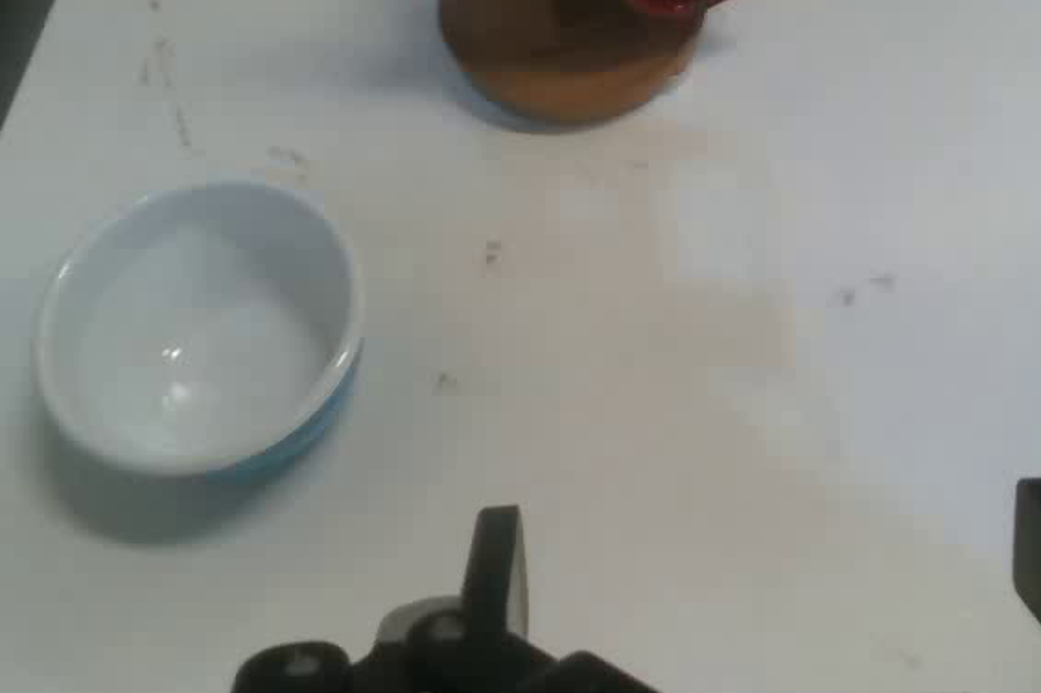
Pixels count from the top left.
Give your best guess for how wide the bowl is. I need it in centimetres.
Width-wise, the bowl comes in at 14.1 cm.
